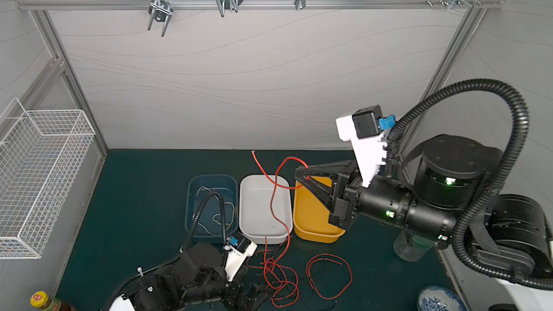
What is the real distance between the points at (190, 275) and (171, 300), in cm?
5.6
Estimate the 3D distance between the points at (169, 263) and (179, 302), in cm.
7.1
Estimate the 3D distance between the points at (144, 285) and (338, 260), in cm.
62.1
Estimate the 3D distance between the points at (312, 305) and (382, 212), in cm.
56.8
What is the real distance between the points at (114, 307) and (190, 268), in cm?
13.5
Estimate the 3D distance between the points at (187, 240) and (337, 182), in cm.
27.5
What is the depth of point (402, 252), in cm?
95.3
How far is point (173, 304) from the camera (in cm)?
52.6
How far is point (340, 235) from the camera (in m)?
0.926
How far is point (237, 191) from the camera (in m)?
1.029
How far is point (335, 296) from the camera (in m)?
0.860
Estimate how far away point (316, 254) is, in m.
0.949
